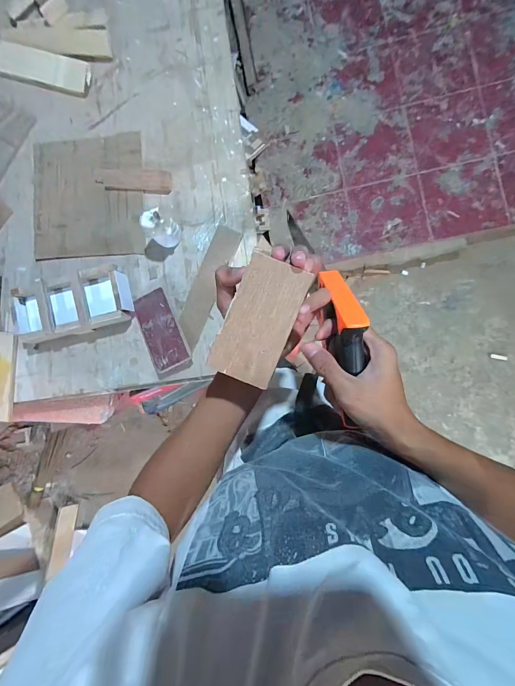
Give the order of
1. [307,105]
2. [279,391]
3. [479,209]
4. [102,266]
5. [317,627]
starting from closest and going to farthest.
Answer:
[317,627]
[279,391]
[102,266]
[479,209]
[307,105]

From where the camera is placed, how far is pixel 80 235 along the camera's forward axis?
0.773 meters

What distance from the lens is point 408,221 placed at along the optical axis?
1.234m

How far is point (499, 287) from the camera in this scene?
1270mm

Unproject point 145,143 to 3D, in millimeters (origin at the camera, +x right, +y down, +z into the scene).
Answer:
(-289, -513, 779)

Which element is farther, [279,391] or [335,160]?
[335,160]

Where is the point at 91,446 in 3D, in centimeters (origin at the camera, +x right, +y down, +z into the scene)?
(-82.9, 51.6, 151.4)

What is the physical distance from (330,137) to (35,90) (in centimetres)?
104.1

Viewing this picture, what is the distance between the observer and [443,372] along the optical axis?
4.329 ft

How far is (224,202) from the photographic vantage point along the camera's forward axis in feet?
2.477

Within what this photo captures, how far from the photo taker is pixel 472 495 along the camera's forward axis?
0.915ft

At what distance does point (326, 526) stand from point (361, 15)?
1847 mm

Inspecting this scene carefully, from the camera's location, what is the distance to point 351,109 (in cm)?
128.0

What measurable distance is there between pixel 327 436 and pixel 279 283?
18.6 centimetres

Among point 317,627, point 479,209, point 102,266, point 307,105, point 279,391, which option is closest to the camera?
point 317,627

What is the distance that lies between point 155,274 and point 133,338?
0.553 feet

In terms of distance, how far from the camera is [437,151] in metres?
1.223

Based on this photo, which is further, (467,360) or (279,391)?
(467,360)

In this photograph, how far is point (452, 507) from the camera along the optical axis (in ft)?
0.802

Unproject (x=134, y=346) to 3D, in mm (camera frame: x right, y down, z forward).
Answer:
(-312, 10, 766)

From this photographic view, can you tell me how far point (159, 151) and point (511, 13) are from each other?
153.3 cm

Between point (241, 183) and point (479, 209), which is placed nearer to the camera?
point (241, 183)

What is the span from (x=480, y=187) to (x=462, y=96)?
37.3 centimetres
